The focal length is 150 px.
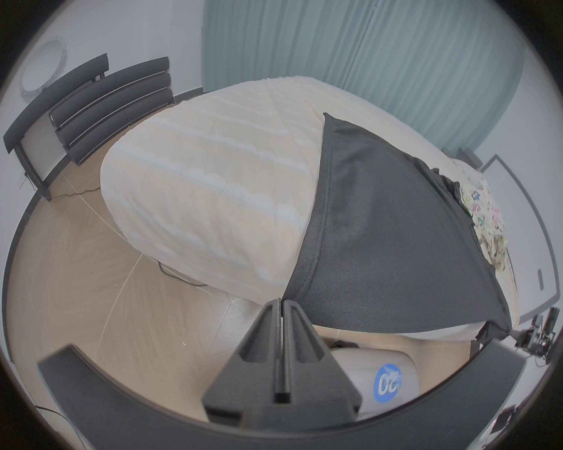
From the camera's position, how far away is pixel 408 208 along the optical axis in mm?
192

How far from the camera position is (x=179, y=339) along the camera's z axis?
362 millimetres

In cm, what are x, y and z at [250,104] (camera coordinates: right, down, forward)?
(-7.0, -28.8, 30.1)

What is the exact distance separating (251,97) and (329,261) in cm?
43.1

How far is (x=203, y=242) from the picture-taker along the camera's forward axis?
15.6 centimetres

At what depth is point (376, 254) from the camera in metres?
0.150

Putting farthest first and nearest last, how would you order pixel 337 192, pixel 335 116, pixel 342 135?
pixel 335 116 > pixel 342 135 > pixel 337 192

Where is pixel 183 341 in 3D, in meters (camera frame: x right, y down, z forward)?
(-0.310, 0.370, 0.362)

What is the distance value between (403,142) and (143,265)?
3.621 feet

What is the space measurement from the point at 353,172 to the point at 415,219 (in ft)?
0.396

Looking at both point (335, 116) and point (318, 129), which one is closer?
point (318, 129)

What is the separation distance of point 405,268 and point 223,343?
1.711ft

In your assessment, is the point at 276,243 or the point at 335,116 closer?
the point at 276,243

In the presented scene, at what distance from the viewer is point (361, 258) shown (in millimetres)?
145

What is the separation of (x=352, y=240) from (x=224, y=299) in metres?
0.470

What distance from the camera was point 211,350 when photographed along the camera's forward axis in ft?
1.214

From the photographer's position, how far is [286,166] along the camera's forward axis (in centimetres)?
18.9

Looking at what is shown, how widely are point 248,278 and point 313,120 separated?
361 mm

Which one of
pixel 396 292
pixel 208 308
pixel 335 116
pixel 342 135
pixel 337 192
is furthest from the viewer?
pixel 208 308

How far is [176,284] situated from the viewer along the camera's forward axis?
45.2cm

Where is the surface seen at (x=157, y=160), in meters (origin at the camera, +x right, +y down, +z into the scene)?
(-0.157, -0.082, 0.153)

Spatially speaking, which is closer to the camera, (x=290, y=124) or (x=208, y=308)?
(x=290, y=124)

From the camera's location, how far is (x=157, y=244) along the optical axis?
0.667 feet
